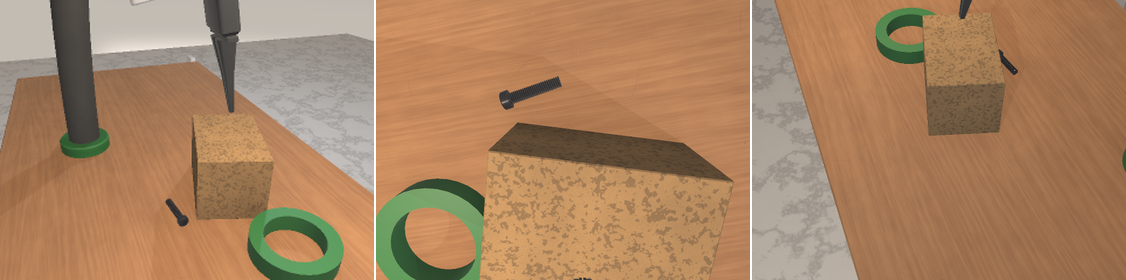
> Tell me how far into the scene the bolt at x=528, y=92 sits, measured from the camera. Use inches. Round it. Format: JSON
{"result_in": 10}
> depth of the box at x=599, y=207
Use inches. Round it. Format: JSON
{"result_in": 8}
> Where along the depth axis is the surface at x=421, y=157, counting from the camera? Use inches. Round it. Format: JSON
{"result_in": 12}
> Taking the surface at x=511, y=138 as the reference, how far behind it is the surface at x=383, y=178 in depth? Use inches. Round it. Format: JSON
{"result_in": 3}
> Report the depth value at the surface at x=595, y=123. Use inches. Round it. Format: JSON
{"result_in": 11}
